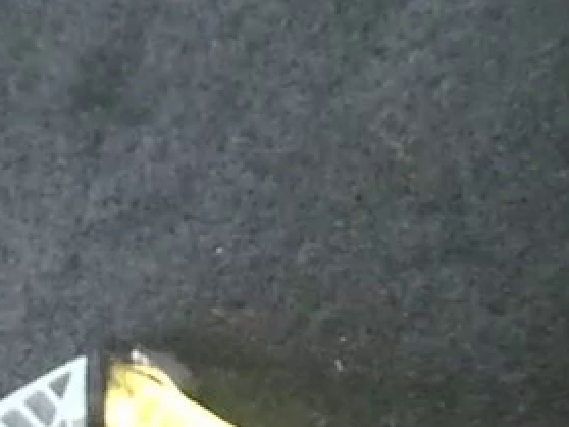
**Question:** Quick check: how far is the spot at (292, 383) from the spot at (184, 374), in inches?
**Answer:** 0.6 in

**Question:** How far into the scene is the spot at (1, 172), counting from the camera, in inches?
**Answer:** 4.6 in

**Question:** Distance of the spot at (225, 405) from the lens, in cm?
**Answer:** 12.4 cm

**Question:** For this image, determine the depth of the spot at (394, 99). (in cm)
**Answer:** 12.2 cm

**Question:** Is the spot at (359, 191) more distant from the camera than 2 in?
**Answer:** yes

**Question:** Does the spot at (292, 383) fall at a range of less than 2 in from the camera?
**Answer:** no

